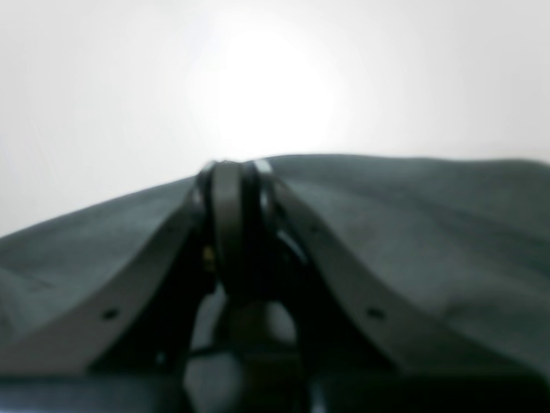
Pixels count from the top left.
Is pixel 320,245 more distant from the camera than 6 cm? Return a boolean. true
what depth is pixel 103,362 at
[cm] 4.5 cm, roughly.
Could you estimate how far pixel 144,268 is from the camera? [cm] It's 6.7 cm away.
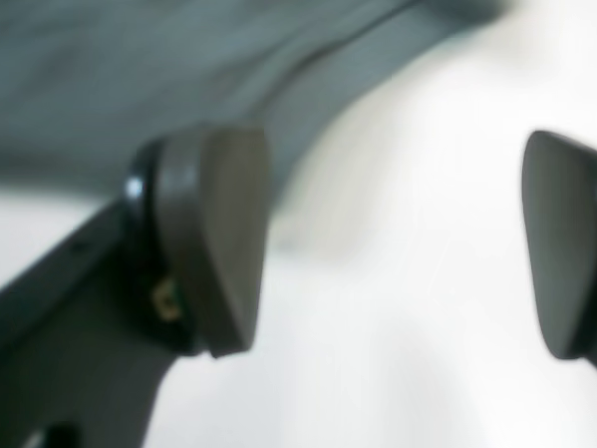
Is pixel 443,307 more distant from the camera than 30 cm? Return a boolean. false
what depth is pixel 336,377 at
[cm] 19.2 cm, roughly.
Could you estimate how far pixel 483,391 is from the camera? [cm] It's 19.3 cm away.
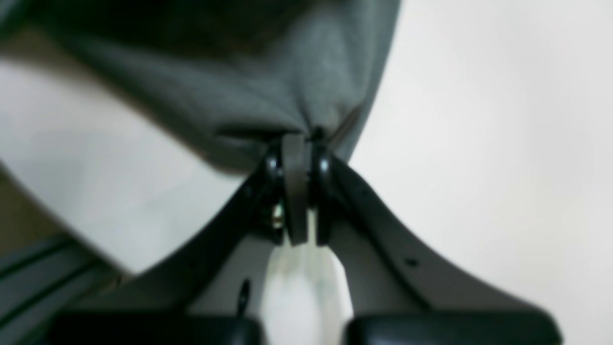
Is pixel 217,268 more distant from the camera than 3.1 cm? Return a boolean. true
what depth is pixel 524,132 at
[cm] 13.7 cm, roughly.
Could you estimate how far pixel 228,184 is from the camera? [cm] It's 12.2 cm away.
